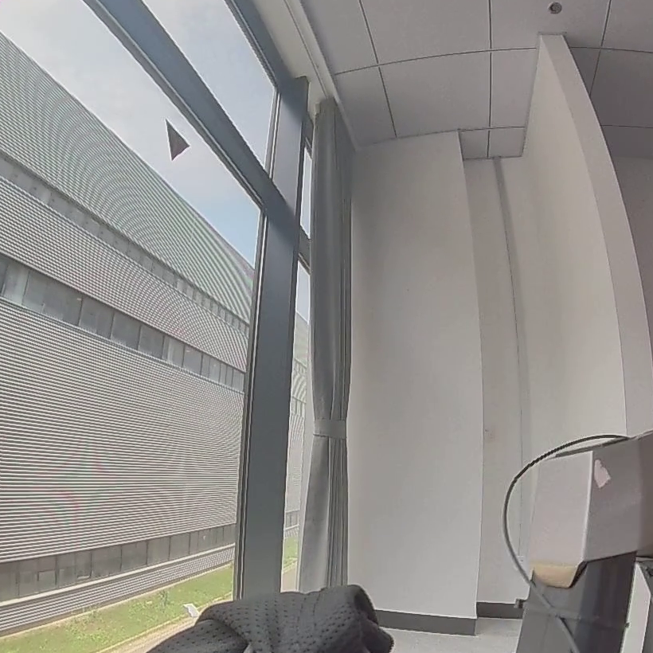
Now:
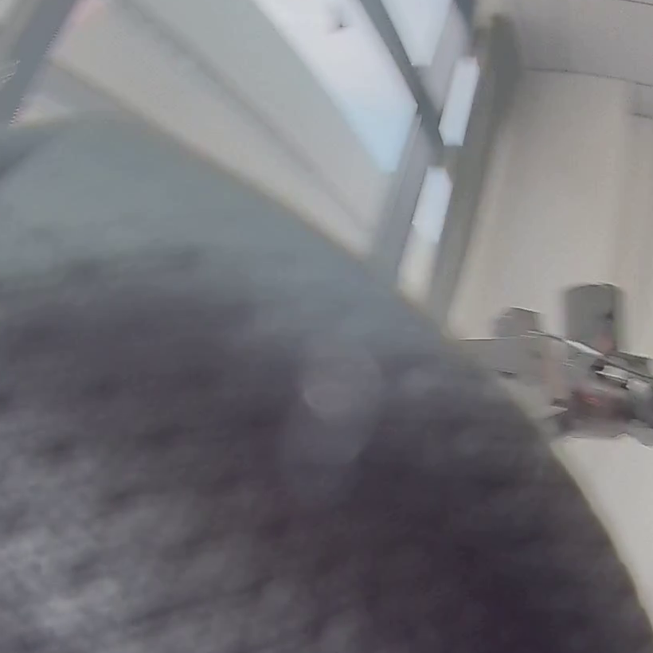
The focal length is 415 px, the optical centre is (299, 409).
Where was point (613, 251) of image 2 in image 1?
[479, 291]
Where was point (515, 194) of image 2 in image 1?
[376, 265]
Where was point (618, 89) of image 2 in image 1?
[447, 139]
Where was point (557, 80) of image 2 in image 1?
[389, 145]
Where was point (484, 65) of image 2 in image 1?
[317, 153]
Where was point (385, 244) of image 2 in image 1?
[265, 352]
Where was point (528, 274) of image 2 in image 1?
[404, 335]
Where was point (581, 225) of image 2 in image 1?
[445, 277]
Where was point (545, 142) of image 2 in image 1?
[392, 207]
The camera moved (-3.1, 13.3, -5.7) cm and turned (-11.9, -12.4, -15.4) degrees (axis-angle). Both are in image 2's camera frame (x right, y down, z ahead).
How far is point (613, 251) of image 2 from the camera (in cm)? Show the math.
Same point in image 1: (479, 291)
Lens distortion: too large to triangulate
Depth by eye ≈ 177.0 cm
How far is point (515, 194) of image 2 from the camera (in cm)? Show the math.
Same point in image 1: (376, 265)
Lens distortion: too large to triangulate
Depth by eye ≈ 199.7 cm
